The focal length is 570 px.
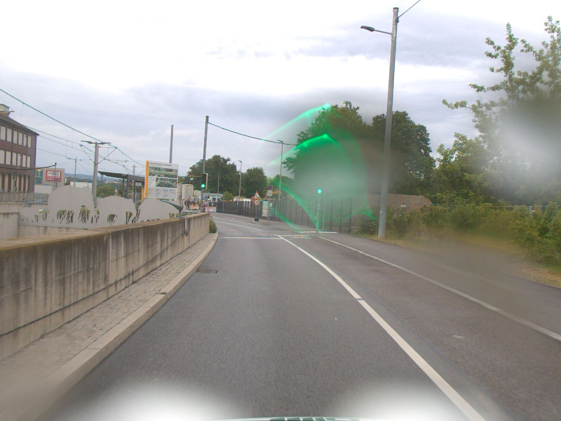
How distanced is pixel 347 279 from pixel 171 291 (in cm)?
429

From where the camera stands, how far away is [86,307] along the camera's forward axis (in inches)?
278

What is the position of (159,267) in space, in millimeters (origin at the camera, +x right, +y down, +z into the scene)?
(-2614, 1176, 12271)

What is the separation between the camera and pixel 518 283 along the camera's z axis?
11681 millimetres

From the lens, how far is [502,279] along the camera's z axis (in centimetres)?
1249

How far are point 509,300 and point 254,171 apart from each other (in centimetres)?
4878

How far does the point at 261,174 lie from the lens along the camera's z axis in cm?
5778

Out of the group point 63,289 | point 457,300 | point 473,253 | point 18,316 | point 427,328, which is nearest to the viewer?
point 18,316

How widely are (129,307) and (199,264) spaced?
6245 millimetres

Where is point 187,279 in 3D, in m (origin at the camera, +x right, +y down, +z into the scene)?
(-1.86, 1.32, 11.31)

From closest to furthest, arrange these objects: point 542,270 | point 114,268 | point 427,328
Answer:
point 427,328 < point 114,268 < point 542,270

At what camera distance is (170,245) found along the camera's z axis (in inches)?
552

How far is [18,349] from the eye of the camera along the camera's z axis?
204 inches

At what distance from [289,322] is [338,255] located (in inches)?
421

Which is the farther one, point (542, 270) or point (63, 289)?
point (542, 270)

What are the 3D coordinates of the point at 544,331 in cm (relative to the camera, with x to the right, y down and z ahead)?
(334, 145, 714)

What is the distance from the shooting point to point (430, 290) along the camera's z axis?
35.4 ft

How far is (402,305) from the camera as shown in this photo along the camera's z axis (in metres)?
9.06

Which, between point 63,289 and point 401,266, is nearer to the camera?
point 63,289

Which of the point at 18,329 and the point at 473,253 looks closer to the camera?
the point at 18,329

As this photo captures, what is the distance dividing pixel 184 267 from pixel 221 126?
72.0ft

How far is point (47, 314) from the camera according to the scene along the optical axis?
580cm

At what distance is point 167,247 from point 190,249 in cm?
396
